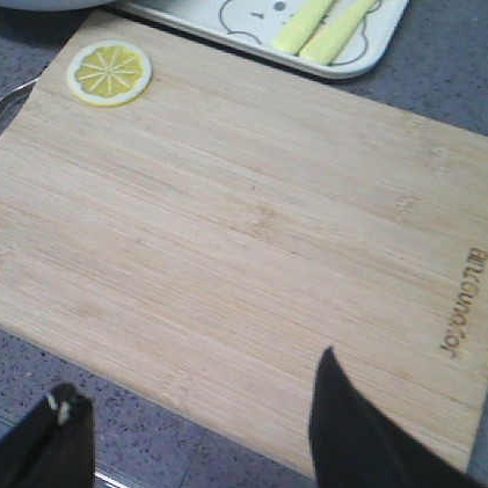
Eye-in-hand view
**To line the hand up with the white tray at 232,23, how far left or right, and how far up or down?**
Right by 2.9 centimetres, up by 8.9 centimetres

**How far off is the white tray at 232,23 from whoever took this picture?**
43.8 centimetres

